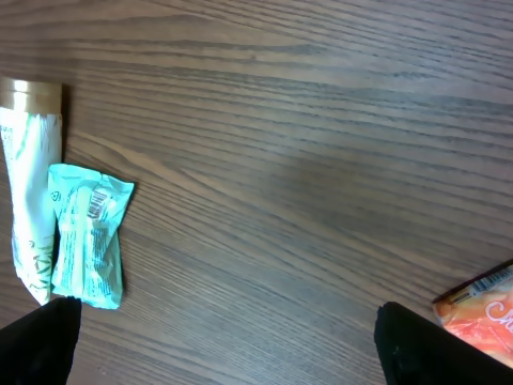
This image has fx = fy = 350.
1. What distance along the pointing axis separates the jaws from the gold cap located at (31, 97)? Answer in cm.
22 centimetres
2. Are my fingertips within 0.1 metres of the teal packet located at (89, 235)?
no
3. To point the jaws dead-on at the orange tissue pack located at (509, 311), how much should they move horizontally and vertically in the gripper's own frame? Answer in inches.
7 inches right, then 3 inches down
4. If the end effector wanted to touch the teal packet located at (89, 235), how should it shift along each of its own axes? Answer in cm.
12 centimetres left, then 9 centimetres down, then 19 centimetres forward
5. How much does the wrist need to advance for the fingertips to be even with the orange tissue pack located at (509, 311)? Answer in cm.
9 centimetres
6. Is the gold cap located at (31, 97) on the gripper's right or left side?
left
